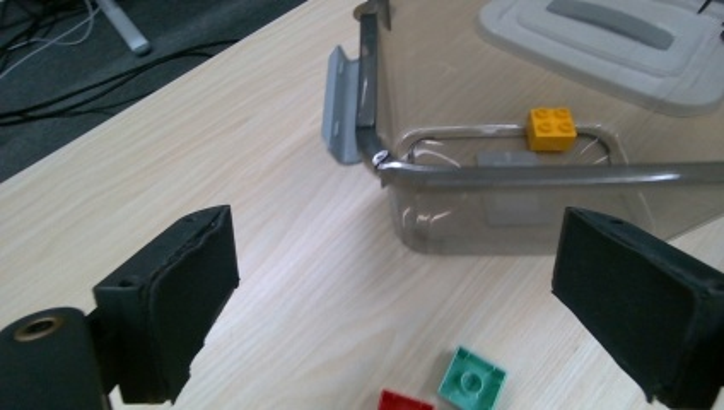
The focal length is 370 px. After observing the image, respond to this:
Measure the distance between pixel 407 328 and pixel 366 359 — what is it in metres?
0.035

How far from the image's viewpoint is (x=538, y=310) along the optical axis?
259mm

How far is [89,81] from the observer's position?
1.396 m

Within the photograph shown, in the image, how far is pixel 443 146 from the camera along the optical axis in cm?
33.5

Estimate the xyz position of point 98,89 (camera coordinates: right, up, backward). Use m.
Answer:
(-0.982, 0.431, -1.368)

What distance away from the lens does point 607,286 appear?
0.251ft

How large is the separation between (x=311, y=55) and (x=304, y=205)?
197mm

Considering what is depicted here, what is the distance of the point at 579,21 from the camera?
0.393 meters

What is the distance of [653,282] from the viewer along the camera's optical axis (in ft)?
0.214

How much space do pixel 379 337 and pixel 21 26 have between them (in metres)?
2.205

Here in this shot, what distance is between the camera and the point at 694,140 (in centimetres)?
31.9

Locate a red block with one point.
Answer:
(407, 402)

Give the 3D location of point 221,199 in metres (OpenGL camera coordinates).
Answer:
(-0.124, 0.006, -0.327)

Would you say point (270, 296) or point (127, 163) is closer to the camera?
point (270, 296)

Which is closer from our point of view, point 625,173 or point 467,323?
point 625,173

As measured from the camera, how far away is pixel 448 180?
6.50 inches

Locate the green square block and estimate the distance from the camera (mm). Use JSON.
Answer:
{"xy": [470, 381], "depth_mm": 225}

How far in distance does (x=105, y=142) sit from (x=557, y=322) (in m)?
0.439

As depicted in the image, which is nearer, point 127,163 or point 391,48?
point 391,48
